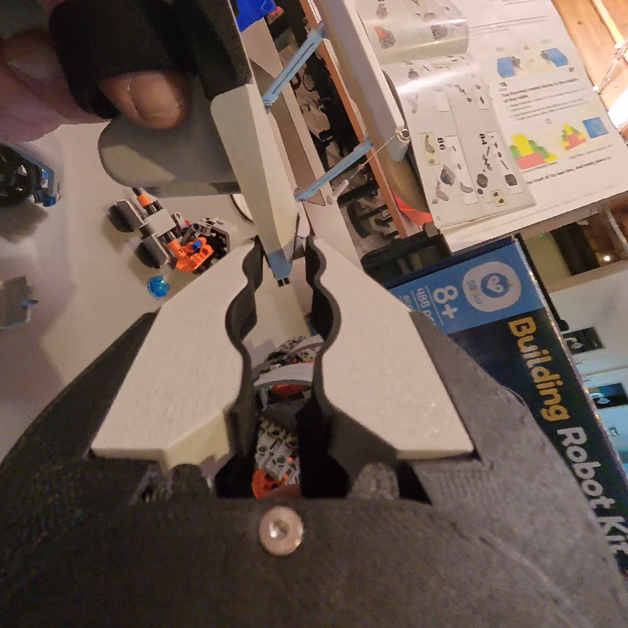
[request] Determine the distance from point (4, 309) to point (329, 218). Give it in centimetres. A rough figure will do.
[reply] 51 centimetres
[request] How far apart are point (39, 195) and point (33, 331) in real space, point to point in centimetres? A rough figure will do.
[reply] 7 centimetres
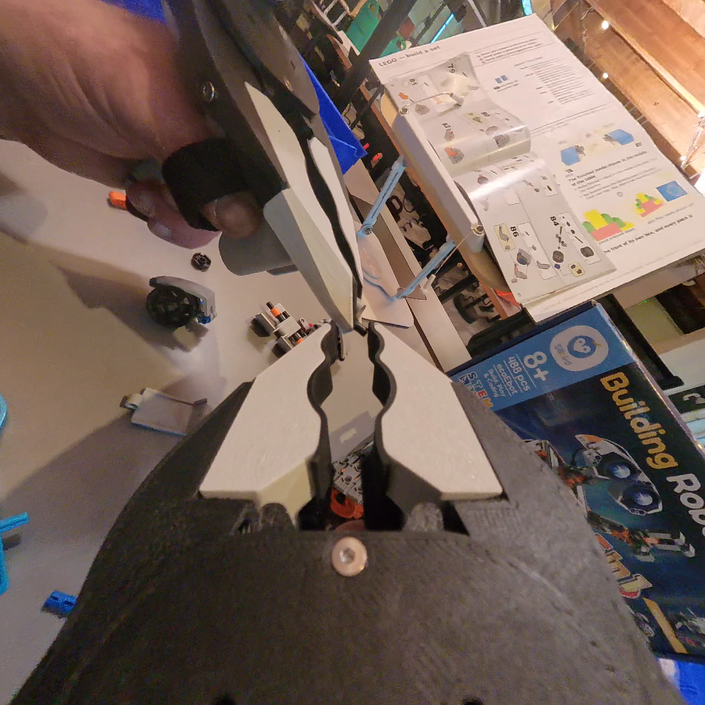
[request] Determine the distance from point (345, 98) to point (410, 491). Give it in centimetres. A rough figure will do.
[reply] 120 centimetres
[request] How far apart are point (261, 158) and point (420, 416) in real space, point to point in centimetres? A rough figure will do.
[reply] 11 centimetres
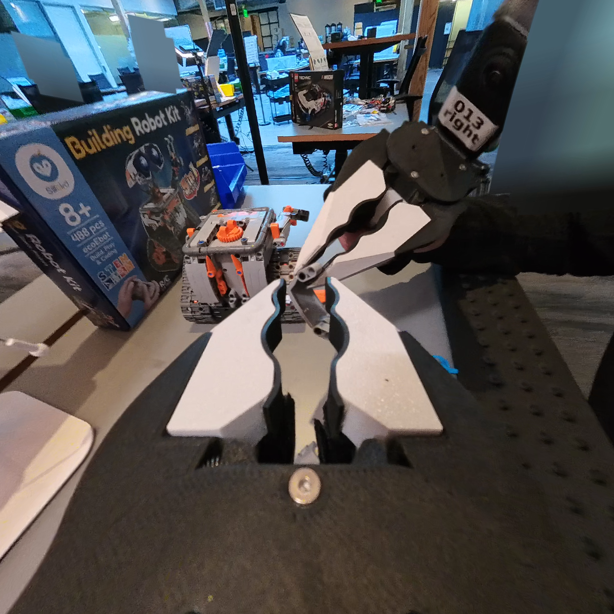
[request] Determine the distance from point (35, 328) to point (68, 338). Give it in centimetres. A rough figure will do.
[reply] 7 centimetres
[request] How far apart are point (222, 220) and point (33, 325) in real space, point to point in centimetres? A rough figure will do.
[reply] 34 centimetres
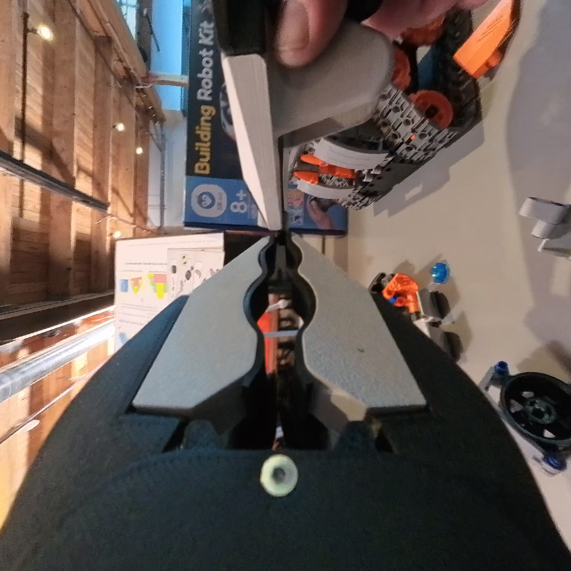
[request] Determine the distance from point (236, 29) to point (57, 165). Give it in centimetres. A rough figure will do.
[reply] 534 centimetres
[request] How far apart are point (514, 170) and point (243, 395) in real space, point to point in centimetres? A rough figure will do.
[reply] 20 centimetres
